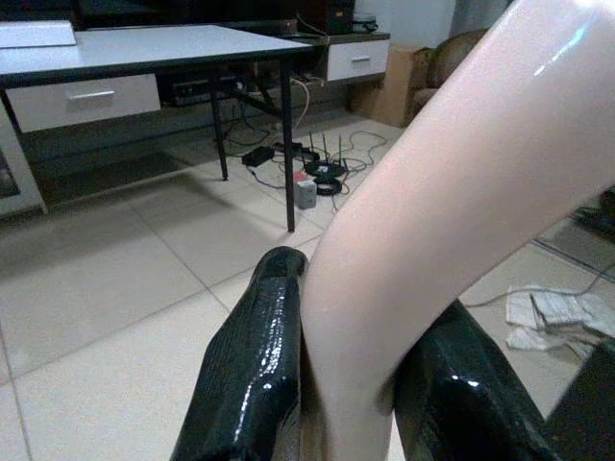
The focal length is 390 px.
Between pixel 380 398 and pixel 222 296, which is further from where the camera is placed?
pixel 222 296

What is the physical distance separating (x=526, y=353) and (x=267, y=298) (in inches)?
42.10

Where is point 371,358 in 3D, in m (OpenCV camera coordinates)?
(0.011, 0.022, 0.064)

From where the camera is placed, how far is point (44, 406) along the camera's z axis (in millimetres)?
840

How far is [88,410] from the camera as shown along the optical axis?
0.832 meters

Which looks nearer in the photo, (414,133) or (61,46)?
(414,133)

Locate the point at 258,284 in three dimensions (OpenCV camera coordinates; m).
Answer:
(-0.009, 0.010, 0.069)

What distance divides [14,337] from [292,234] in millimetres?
827

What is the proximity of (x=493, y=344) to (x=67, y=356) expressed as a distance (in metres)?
1.112

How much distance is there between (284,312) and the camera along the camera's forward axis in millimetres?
63

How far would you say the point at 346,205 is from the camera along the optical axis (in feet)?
0.227

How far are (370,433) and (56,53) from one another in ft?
3.611

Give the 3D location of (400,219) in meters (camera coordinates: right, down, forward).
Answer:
(0.014, -0.001, 0.058)

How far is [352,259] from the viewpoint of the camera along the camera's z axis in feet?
0.204

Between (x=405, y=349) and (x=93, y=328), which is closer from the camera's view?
(x=405, y=349)

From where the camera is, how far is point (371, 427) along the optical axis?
0.242 feet

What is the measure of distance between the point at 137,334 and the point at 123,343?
0.038 metres

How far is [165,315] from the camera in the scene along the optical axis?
3.456ft

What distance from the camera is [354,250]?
62mm

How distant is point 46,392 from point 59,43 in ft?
2.758

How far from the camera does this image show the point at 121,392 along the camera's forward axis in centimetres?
86.4
